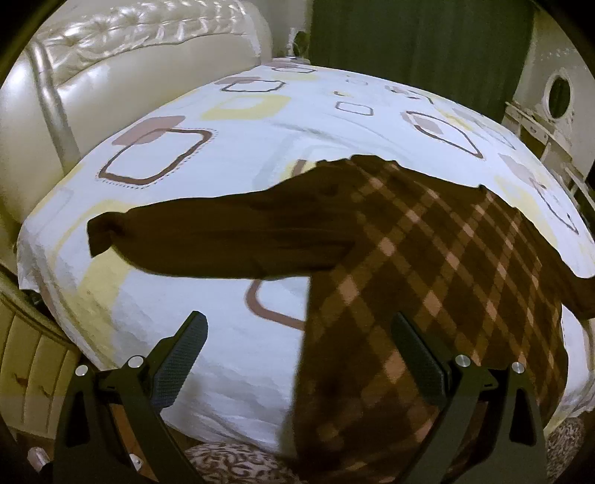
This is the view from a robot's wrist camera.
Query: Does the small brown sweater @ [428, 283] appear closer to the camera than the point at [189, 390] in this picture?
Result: No.
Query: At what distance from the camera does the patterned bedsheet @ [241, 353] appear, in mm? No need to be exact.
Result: 163mm.
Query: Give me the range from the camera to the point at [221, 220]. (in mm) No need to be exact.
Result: 240mm.
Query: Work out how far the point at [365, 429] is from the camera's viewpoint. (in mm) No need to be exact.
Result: 128mm.
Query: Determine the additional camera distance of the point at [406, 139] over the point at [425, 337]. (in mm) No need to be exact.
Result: 346mm.
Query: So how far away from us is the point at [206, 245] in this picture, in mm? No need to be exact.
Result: 219mm.
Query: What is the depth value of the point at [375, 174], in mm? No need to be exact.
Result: 309mm.
